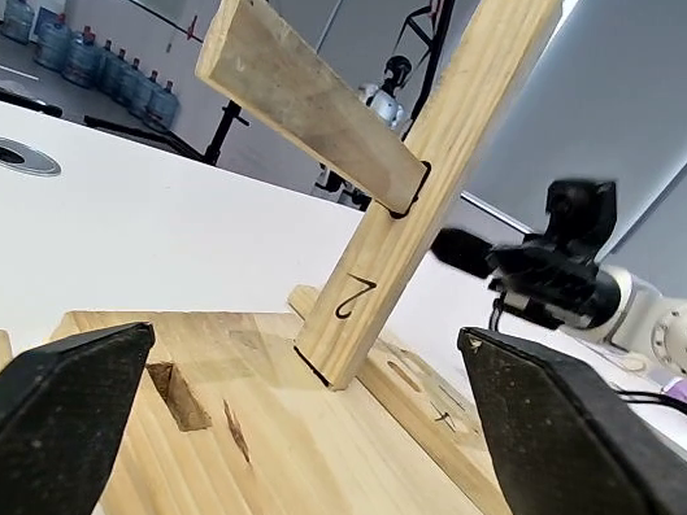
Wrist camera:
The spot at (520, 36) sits 199 mm from the camera.
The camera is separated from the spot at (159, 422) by 127 mm.
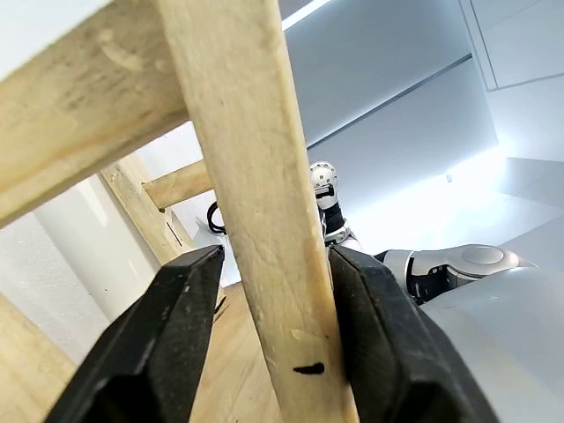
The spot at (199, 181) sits 267 mm from the camera.
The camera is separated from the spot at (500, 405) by 157 mm.
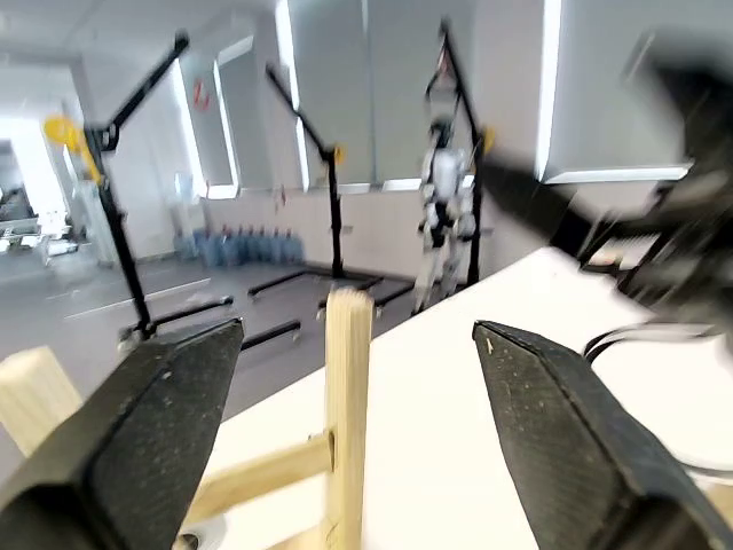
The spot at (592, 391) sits 61 mm from the camera.
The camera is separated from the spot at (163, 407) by 63 mm.
